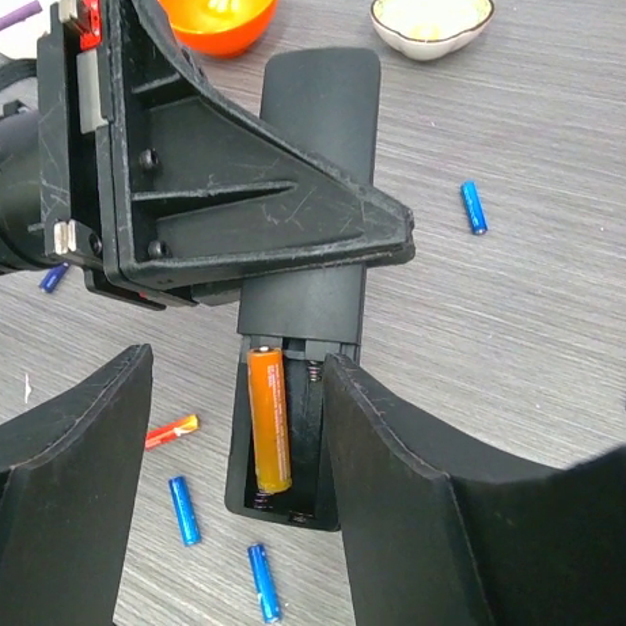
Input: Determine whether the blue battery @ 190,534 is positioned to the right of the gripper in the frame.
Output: No.
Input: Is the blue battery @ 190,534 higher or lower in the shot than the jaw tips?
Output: Lower.
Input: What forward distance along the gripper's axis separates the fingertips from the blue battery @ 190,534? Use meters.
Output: 0.018
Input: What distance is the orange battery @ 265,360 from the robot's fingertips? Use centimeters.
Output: 1.0
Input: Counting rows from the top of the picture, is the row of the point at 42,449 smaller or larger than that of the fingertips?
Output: Larger.
